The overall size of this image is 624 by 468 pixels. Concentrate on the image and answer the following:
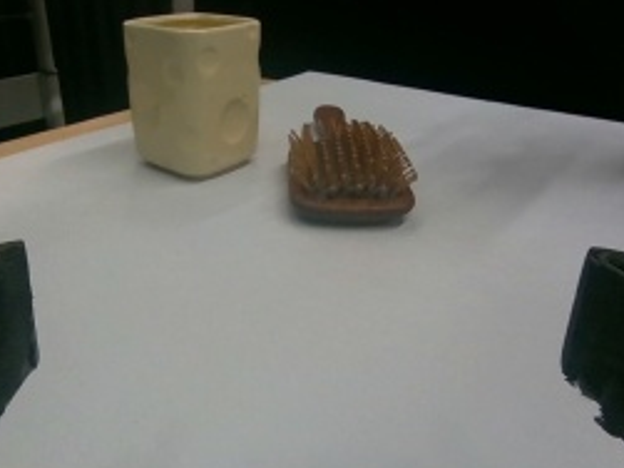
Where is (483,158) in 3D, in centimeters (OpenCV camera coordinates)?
(14.8, -6.6, 49.3)

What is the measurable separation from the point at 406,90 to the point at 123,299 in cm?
53.6

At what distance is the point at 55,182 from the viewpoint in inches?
15.31

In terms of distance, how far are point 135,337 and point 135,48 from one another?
0.772 feet

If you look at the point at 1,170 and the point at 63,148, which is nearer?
the point at 1,170

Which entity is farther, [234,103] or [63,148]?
[63,148]

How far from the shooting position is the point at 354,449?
196mm

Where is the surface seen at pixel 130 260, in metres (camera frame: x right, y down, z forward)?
(-0.105, 0.015, 0.300)

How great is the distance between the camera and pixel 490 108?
0.649 meters

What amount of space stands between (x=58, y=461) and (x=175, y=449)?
0.133 ft

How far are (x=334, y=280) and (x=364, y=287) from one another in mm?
17

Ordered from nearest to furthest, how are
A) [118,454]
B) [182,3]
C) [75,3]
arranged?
[118,454], [182,3], [75,3]

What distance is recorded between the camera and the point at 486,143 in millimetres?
527

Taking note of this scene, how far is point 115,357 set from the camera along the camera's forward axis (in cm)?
22.7

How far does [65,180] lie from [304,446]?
300mm

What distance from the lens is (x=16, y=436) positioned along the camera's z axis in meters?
0.183

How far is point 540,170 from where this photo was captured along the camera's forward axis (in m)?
0.471

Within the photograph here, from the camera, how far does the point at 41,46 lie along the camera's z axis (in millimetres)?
1585

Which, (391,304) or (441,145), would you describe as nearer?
(391,304)

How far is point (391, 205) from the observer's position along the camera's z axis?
351mm

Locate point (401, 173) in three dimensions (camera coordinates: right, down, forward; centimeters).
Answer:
(5.8, -4.0, 36.8)

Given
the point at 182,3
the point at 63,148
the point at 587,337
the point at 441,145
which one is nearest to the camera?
the point at 587,337

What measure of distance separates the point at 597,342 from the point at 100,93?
257.3 centimetres
